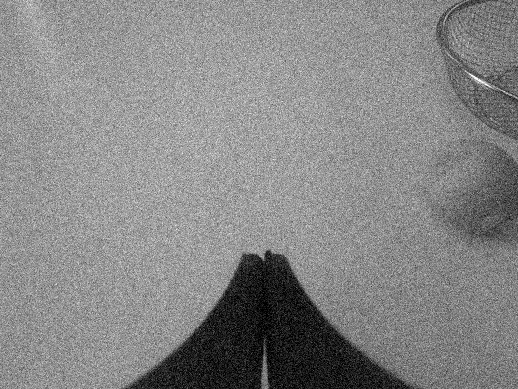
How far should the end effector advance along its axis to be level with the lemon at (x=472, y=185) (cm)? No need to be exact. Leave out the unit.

11

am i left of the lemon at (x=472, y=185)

yes

